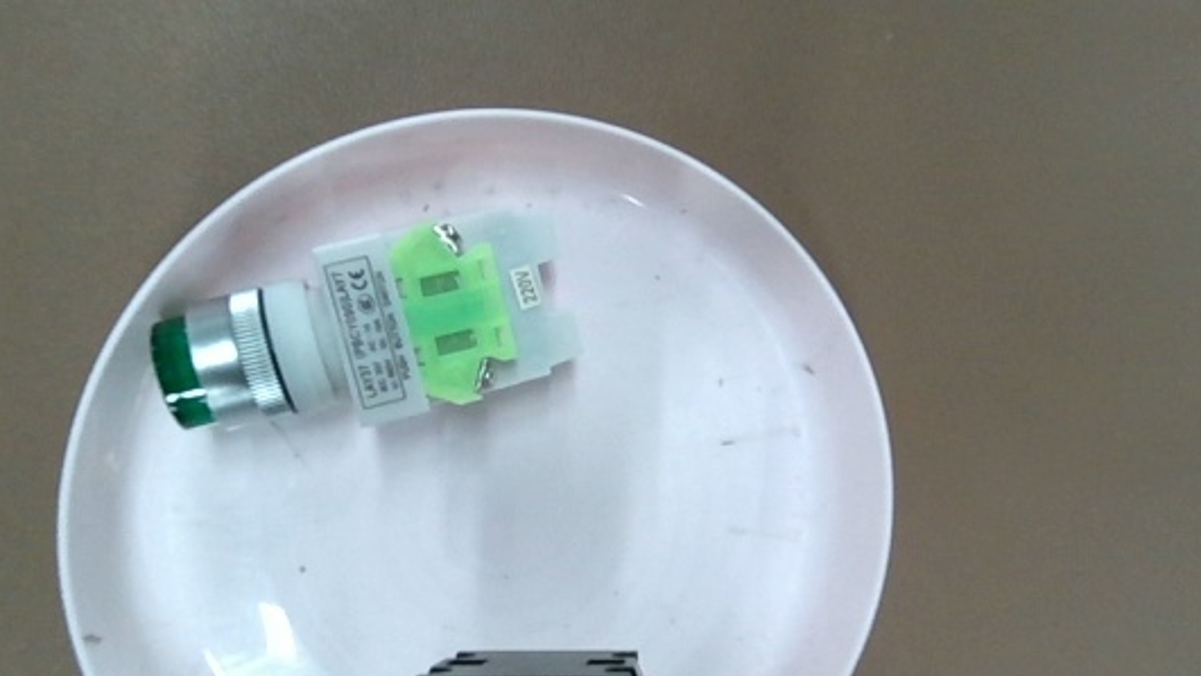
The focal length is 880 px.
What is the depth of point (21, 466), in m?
0.19
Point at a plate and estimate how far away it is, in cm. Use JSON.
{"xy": [675, 500], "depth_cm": 21.9}
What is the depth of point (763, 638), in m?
0.23
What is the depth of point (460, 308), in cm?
17.6
